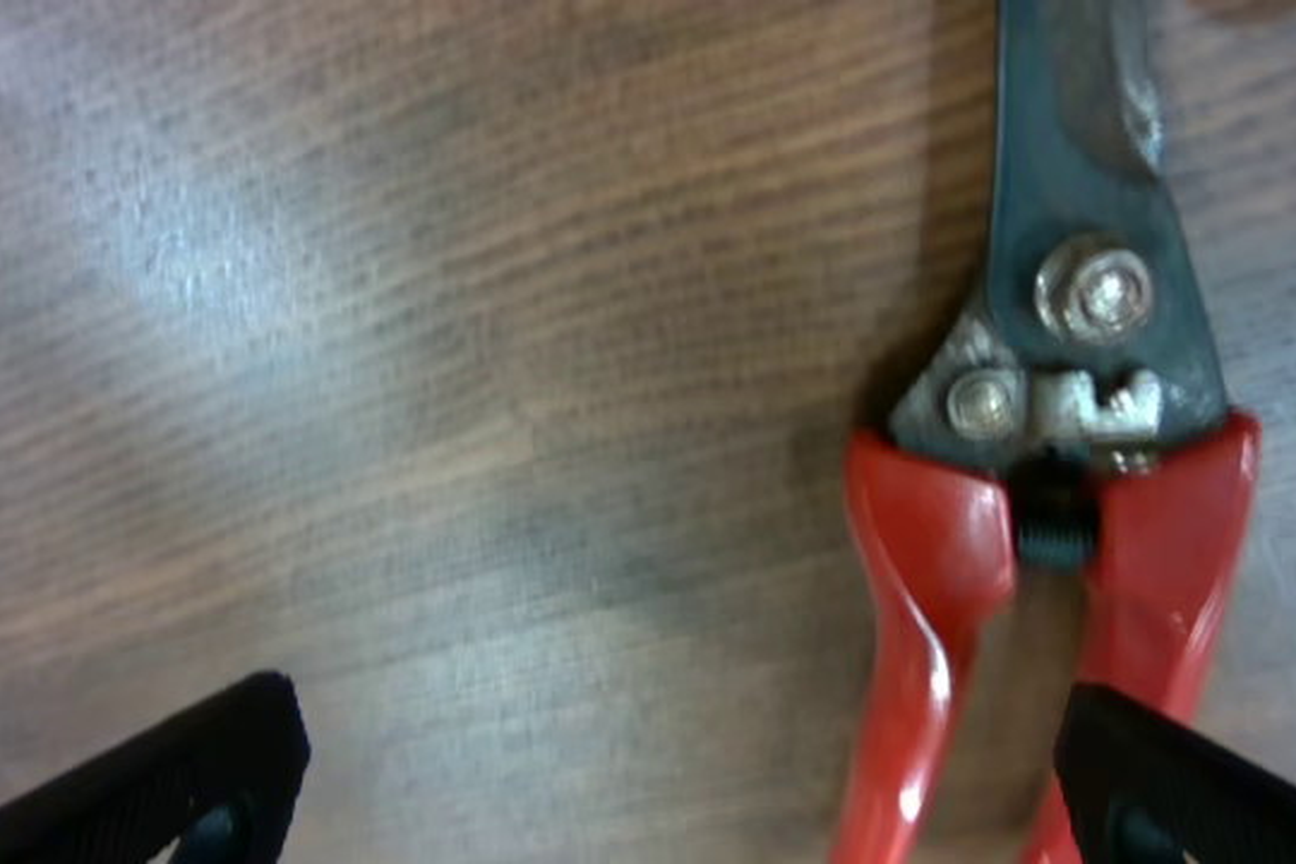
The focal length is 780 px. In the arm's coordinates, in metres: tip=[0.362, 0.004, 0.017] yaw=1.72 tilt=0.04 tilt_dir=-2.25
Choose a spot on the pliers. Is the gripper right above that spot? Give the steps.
Pliers: pixel (1062, 459)
Spot straight below the gripper: (684, 577)
Offset right in the picture ≈ 0.049 m
Offset up in the picture ≈ 0.027 m
Picture right, in the arm's axes = (cos(yaw), sin(yaw)) = (cos(1.72), sin(1.72)) = (-0.149, 0.989)
Picture up, in the arm's axes = (-sin(yaw), cos(yaw)) = (-0.989, -0.149)
Move = offset right * picture right + offset up * picture up = 0.049 * (-0.149, 0.989) + 0.027 * (-0.989, -0.149) = (-0.034, 0.044) m
Goal = tip + move = (0.362, 0.004) + (-0.034, 0.044) = (0.328, 0.048) m
Length of the move = sqrt((-0.034)^2 + 0.044^2) = 0.056 m
Lined up (within 0.02 m)? 0.056 >= 0.02, so no
